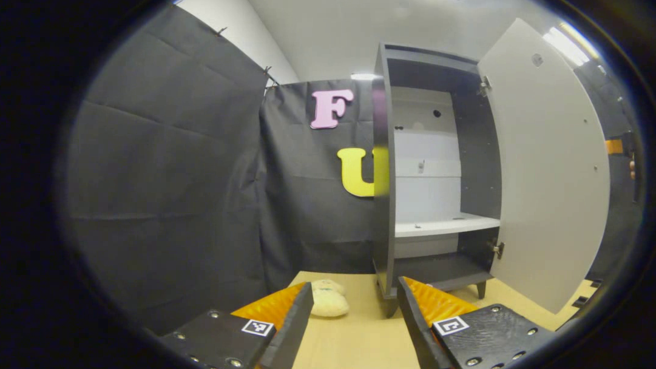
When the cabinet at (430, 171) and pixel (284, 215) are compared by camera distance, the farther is pixel (284, 215).
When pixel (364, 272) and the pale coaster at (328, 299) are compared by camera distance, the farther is pixel (364, 272).
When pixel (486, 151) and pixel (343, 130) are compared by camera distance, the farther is pixel (343, 130).
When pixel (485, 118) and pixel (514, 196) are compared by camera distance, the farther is pixel (485, 118).
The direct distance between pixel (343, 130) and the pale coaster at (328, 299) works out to 108.0 cm.
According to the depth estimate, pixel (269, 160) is 115.2 cm from the camera.
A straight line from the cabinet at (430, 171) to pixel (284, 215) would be 82.4 cm long.
